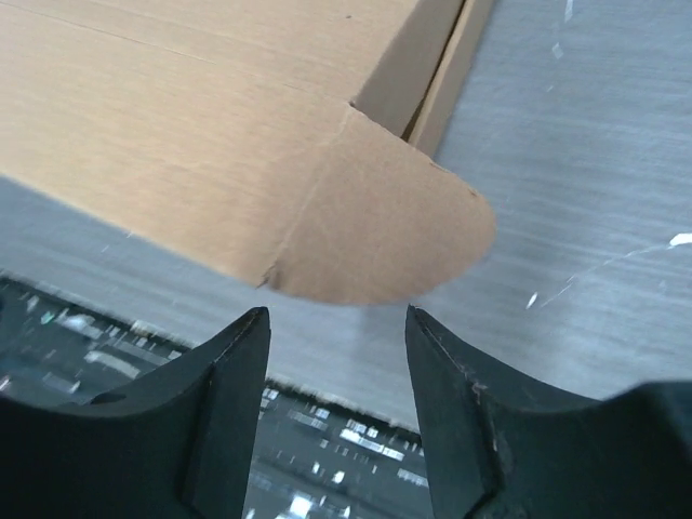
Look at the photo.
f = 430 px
Prompt: what depth is the spot at <483, 386> at
Response: 7.9 cm.

Prompt: What's the z-distance of the spot at <560, 207> from the camera?
Response: 24.1 cm.

Prompt: Measure the straight-line distance from the spot at <655, 152> to the spot at <676, 130>.
Response: 1.5 cm.

Prompt: Determine whether the spot at <655, 152> is positioned at a distance of less than 50 cm from the camera.
Response: Yes.

Prompt: Can you tell how far the spot at <676, 130> is from the camera?
Response: 22.5 cm.

Prompt: How far away from the viewer does the spot at <250, 361> sit?
Response: 11.8 cm.

Prompt: Which of the spot at <613, 381> and the spot at <518, 383> is the camera farther from?
Response: The spot at <613, 381>.

